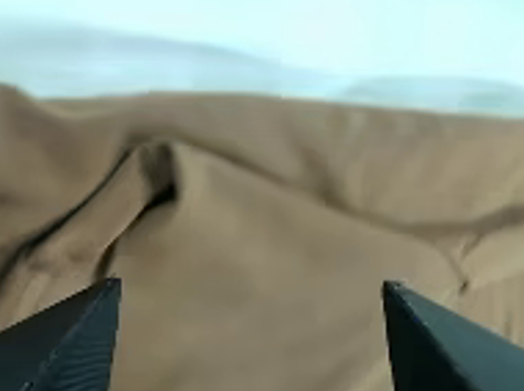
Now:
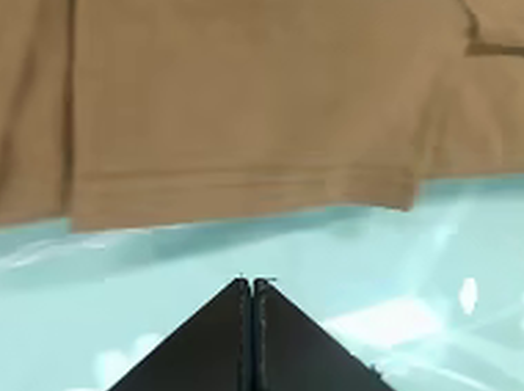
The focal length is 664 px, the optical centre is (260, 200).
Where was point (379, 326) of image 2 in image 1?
out of view
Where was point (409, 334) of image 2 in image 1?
out of view
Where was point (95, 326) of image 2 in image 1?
out of view
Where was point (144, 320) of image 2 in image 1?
out of view
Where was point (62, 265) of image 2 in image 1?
out of view
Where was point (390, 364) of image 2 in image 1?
out of view
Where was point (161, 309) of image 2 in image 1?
out of view
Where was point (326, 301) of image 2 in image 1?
out of view
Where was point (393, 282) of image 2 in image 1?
out of view
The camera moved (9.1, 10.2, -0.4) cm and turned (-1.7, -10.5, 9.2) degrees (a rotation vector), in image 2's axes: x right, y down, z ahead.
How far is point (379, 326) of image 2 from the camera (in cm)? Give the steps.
Same point in image 1: out of view, so can't triangulate
Depth by eye: about 38.2 cm
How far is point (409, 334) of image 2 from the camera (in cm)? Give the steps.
Same point in image 1: out of view, so can't triangulate
Depth by eye: about 39.5 cm
